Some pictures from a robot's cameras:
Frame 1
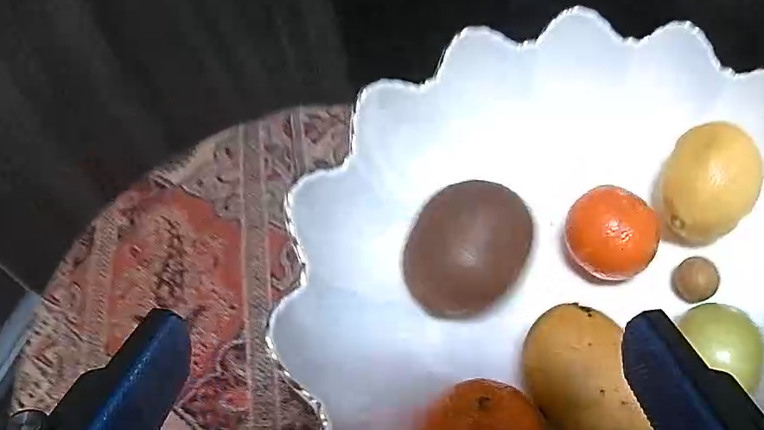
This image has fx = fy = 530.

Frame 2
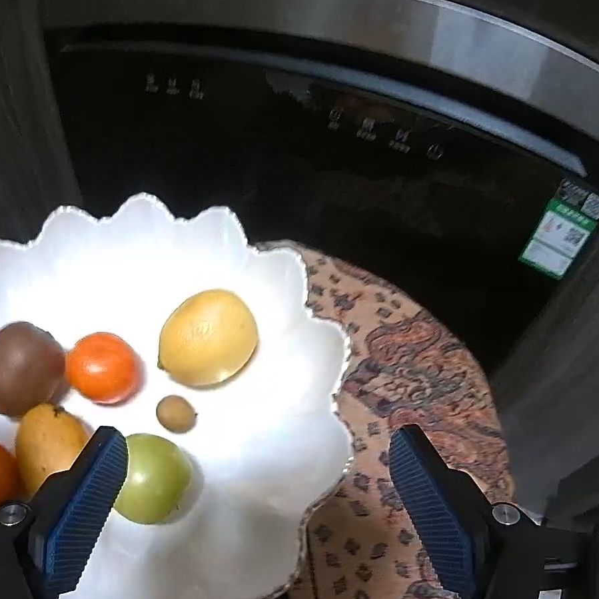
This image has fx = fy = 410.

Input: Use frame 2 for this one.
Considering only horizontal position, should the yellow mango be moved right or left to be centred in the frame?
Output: right
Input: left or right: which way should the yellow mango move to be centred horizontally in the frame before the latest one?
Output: left
